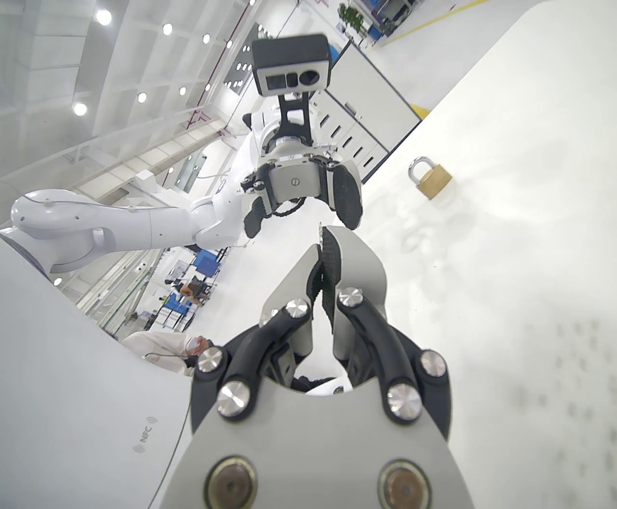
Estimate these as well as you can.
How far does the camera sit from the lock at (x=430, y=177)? 33.1 centimeters
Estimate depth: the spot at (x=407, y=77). 312.9 centimeters
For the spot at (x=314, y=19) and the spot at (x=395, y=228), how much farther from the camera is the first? 472.7 centimeters
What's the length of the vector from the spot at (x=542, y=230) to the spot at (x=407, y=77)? 393.8 centimeters
